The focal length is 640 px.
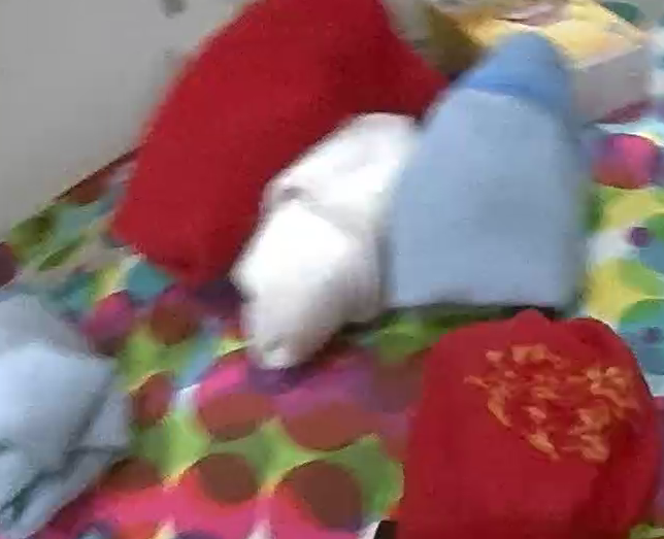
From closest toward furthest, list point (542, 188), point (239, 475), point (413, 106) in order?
point (542, 188)
point (239, 475)
point (413, 106)

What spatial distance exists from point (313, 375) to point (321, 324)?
0.021m

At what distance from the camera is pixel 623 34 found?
0.194 metres

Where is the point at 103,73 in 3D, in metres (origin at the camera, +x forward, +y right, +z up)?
(0.256, -0.103, 0.086)

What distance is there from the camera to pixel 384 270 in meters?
0.170

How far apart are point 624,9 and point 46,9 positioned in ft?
0.826

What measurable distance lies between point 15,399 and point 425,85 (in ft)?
0.495

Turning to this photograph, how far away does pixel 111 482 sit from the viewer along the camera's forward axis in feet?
0.587

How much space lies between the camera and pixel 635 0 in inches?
10.25

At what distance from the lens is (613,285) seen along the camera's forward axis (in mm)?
166

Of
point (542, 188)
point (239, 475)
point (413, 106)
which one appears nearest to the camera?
point (542, 188)

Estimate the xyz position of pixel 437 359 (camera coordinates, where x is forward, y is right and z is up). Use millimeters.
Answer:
(118, 20, -17)

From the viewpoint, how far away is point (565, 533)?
0.278 feet

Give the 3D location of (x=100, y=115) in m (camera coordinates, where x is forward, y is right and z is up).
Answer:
(0.269, -0.107, 0.071)

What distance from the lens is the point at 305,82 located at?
175mm

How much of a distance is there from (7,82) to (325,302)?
7.35 inches

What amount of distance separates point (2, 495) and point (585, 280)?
0.177 meters

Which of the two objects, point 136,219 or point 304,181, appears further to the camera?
point 136,219

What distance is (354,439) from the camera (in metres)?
0.162

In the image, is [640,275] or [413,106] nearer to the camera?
[640,275]

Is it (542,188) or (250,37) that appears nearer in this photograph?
(542,188)

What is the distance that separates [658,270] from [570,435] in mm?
90

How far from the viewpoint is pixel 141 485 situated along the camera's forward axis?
175 mm
